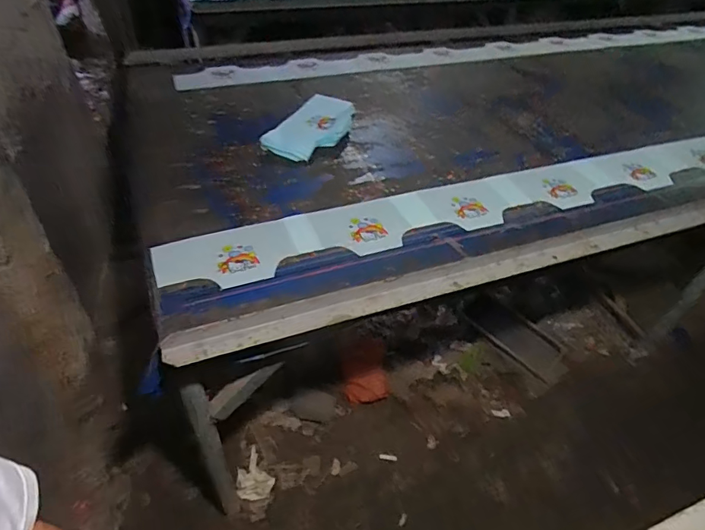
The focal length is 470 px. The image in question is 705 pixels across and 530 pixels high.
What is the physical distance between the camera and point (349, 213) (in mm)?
1046

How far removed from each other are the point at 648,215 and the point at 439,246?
1.723 feet

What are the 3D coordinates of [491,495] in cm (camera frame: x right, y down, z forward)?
(44.1, 73.3, 149.0)

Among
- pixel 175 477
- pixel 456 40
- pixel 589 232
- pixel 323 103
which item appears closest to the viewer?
pixel 589 232

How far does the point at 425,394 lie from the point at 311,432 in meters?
0.437

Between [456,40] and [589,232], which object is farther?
[456,40]

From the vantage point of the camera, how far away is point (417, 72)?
1671mm

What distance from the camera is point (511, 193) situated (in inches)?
44.68

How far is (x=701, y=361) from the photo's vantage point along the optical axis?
2.120 meters

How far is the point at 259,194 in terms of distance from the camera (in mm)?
1070

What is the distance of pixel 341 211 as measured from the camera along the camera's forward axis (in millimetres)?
1054

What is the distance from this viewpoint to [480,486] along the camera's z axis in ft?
4.911

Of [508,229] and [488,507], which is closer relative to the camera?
[508,229]

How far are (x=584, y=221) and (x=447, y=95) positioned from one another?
0.639 m

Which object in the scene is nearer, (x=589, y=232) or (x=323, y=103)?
(x=589, y=232)

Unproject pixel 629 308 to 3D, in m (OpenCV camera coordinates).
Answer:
(1.215, 0.191, 2.052)

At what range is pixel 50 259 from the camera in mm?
1278

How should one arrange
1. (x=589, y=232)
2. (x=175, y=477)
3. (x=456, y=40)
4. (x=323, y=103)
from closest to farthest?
(x=589, y=232)
(x=323, y=103)
(x=175, y=477)
(x=456, y=40)

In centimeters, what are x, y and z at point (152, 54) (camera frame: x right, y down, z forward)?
(-66.1, -69.5, 155.1)

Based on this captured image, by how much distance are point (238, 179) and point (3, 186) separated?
1.991 feet

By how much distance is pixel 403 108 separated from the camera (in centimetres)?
142.9

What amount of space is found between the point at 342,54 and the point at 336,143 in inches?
24.45

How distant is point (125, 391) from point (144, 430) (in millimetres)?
157
